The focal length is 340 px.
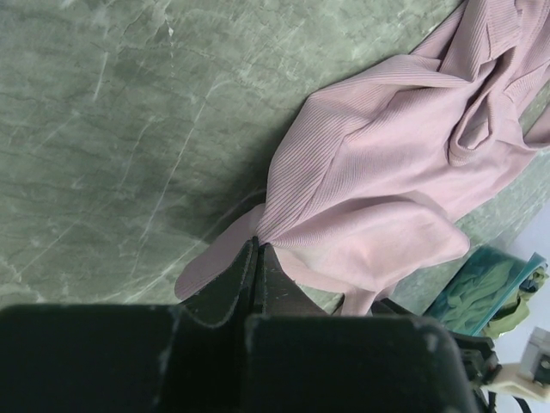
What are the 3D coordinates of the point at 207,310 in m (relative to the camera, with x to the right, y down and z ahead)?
(-0.015, 0.023, 0.075)

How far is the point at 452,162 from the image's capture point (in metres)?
0.322

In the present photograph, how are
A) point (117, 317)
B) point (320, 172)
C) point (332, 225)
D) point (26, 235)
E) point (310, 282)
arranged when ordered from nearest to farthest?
point (117, 317) < point (26, 235) < point (320, 172) < point (332, 225) < point (310, 282)

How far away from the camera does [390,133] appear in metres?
0.240

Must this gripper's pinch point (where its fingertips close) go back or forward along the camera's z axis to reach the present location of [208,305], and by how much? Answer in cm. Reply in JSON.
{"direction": "back", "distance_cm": 7.1}

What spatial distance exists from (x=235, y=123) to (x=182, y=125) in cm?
3.0

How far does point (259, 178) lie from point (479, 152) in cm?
23.2

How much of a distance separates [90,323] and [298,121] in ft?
0.598

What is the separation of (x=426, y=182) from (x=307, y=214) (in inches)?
6.67

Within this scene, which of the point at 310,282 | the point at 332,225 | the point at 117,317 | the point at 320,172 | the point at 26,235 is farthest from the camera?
the point at 310,282

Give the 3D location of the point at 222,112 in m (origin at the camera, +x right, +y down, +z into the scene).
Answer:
(-0.027, -0.050, 0.175)

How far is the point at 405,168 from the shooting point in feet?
0.874

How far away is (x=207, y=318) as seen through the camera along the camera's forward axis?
68mm

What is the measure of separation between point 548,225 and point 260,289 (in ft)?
2.955

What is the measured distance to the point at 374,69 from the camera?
0.215 meters

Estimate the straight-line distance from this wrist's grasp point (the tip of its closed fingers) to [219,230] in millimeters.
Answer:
75

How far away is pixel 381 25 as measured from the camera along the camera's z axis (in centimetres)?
20.4

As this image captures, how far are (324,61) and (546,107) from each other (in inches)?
15.72

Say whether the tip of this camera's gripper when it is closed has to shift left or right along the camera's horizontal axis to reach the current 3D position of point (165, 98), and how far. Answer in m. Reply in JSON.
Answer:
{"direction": "left", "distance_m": 0.044}

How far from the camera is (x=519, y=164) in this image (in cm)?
41.9

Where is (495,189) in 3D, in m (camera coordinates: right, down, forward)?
(0.281, -0.024, 0.422)

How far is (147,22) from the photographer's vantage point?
0.441 ft

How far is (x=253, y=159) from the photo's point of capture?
20.4cm

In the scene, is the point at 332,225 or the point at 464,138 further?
the point at 464,138

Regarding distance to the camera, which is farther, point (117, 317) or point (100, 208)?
point (100, 208)

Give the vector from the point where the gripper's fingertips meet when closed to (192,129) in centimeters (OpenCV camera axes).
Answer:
(-3.6, -5.8, 2.1)

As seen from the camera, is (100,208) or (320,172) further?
(320,172)
